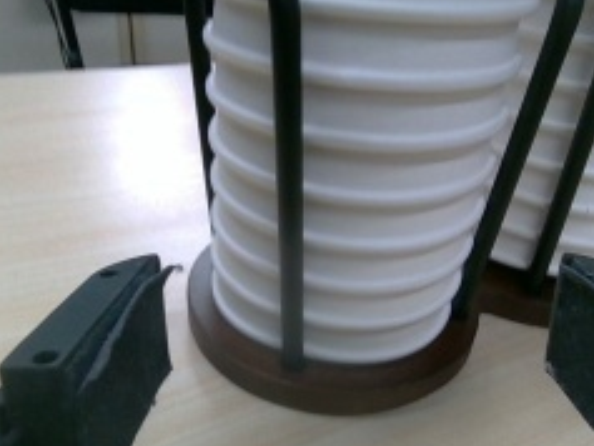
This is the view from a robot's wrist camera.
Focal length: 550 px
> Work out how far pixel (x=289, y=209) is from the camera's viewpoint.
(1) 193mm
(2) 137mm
2
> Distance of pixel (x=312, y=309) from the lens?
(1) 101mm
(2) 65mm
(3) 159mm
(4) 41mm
3
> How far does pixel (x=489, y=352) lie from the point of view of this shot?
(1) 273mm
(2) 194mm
2
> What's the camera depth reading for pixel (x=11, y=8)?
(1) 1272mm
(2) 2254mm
1
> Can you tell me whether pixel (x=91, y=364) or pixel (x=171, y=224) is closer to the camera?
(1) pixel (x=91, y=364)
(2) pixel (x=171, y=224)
1
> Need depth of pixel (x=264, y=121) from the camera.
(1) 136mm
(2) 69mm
1
